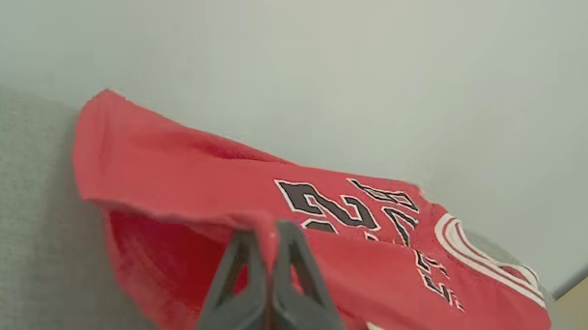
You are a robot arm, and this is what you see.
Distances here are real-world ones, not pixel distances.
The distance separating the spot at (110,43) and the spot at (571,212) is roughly 39.4 in.
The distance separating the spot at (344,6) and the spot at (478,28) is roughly 8.1 in.
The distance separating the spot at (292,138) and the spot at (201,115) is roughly 5.1 in.
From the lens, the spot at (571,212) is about 41.1 in away.
